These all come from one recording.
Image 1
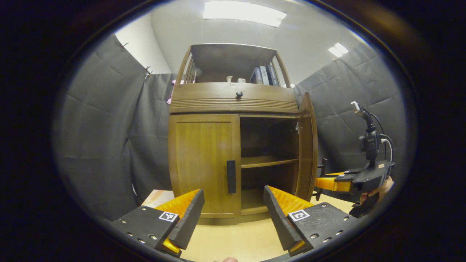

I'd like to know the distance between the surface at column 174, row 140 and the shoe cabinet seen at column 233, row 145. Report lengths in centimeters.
roughly 18.7 centimeters
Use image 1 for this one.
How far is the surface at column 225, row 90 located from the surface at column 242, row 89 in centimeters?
roughly 6.5 centimeters
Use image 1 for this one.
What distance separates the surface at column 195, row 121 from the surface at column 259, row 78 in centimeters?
roughly 50.2 centimeters
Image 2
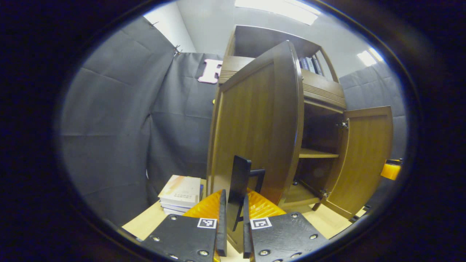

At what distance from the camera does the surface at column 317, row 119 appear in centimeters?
roughly 57.9 centimeters
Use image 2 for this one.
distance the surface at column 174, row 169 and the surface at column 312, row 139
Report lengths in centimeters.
roughly 110.1 centimeters
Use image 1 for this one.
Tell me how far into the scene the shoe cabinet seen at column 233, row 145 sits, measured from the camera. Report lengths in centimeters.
roughly 36.6 centimeters
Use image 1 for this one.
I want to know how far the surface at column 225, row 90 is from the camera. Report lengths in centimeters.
roughly 38.5 centimeters
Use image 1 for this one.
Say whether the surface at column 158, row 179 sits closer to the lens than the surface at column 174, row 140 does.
nope
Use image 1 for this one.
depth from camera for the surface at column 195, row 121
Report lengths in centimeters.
roughly 34.6 centimeters
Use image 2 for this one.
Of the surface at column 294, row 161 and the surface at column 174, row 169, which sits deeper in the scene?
the surface at column 174, row 169
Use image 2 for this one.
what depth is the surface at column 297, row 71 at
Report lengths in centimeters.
roughly 11.0 centimeters
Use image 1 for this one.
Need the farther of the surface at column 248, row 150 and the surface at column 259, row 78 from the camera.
the surface at column 248, row 150
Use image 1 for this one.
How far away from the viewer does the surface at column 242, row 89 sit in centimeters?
roughly 39.8 centimeters
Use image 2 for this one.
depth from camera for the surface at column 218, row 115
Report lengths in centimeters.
roughly 34.5 centimeters
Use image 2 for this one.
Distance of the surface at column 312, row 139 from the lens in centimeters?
roughly 61.3 centimeters
